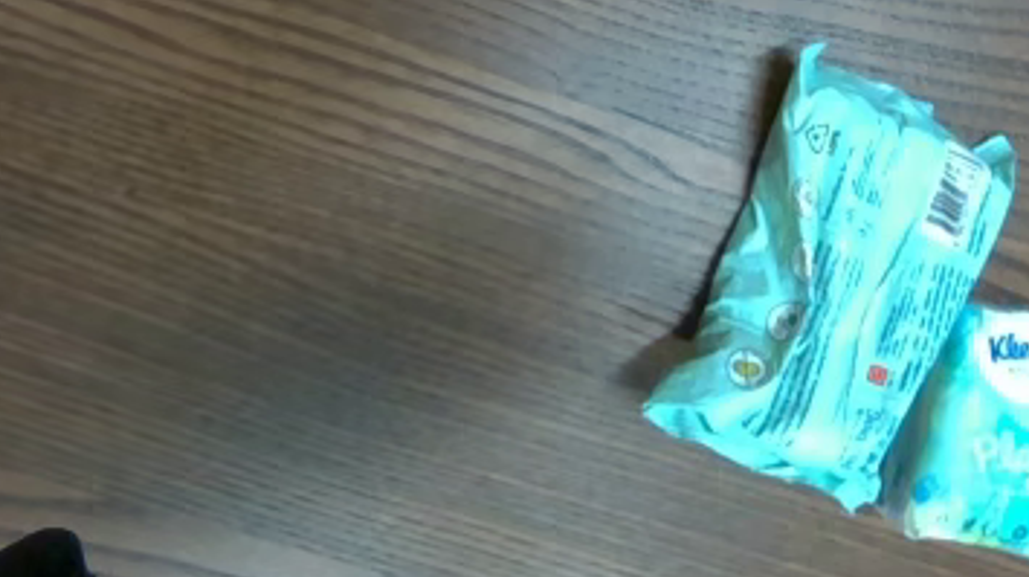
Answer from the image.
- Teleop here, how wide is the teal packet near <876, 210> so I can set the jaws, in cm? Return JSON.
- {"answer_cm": 6.8}
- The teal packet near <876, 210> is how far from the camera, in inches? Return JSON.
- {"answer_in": 10.7}
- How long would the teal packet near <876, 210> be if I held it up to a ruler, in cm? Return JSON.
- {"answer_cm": 11.8}
